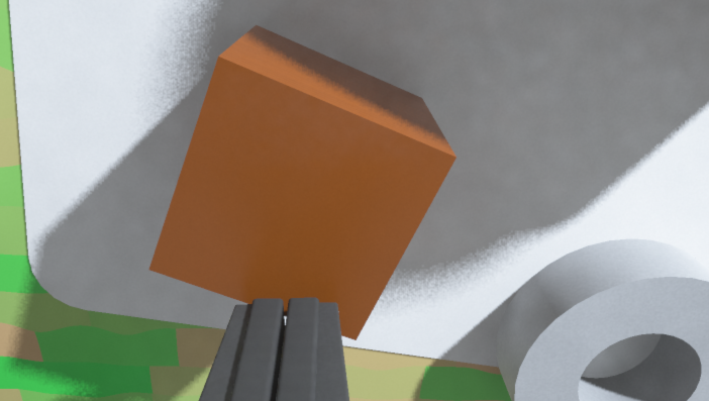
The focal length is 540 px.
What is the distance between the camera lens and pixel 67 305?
15.2 centimetres

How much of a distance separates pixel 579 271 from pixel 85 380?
5.80 inches

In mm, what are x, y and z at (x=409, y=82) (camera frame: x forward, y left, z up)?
(128, -13, 28)

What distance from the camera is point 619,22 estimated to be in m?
0.124

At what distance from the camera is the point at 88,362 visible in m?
0.161

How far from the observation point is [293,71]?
0.316 ft

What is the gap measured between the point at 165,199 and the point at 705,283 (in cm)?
13.5

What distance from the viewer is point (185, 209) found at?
9.4 centimetres

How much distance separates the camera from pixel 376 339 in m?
0.159

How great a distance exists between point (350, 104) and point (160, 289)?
8.9 cm

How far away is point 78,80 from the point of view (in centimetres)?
12.6

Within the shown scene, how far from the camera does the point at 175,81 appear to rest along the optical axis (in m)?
0.126

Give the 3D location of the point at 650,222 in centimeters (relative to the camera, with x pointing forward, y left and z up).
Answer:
(14.5, -7.9, -0.6)

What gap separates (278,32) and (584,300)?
97mm

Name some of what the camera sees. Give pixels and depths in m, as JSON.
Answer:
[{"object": "block", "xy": [301, 181], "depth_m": 0.092}]
